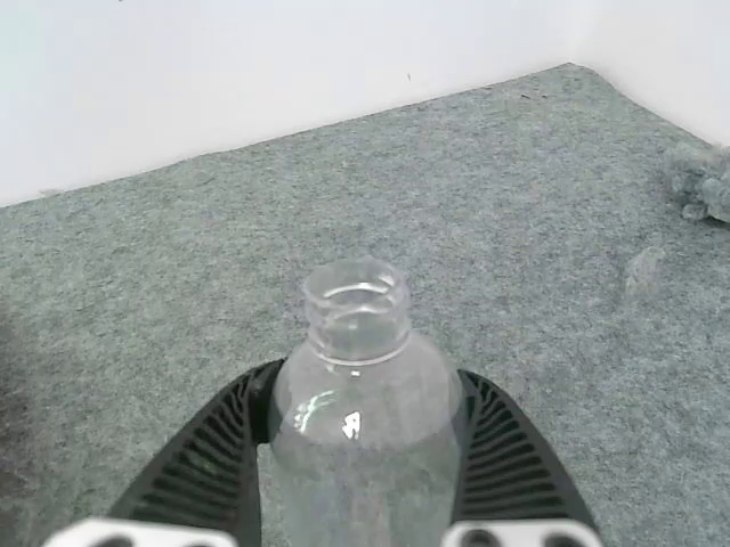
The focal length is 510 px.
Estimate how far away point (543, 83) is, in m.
0.461
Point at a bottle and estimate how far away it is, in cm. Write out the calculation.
Location: (368, 416)
Endpoints: (273, 401), (462, 401)
Size in pixels = 462 - 273 = 189 px
Physical size ≈ 4.2 cm
Depth = focal length · physical size / size in pixels = 510 · 4.2 / 189 = 11.3 cm
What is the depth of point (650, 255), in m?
0.312
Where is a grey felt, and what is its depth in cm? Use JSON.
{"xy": [566, 284], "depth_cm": 30.0}
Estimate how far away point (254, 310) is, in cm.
30.5
